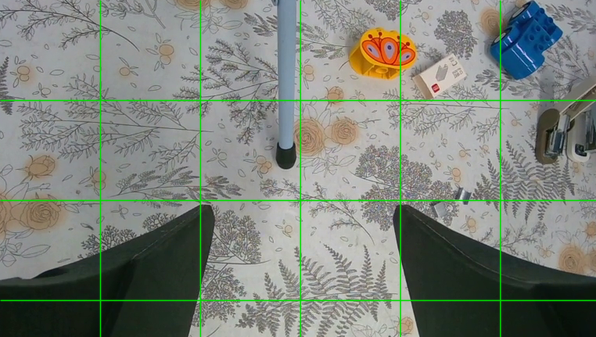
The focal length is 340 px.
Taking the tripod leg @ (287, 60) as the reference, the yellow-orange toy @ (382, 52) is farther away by 8.9 cm.
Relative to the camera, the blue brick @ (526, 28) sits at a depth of 37.7 cm.
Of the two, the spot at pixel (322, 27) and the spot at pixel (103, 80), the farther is the spot at pixel (322, 27).
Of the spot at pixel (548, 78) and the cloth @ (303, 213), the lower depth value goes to the cloth @ (303, 213).
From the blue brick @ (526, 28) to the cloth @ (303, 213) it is 33.7 cm.
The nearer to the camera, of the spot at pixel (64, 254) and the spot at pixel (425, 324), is the spot at pixel (425, 324).
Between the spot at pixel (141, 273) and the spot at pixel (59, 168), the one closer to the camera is the spot at pixel (141, 273).
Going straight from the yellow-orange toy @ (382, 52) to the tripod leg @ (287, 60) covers 13.4 cm.
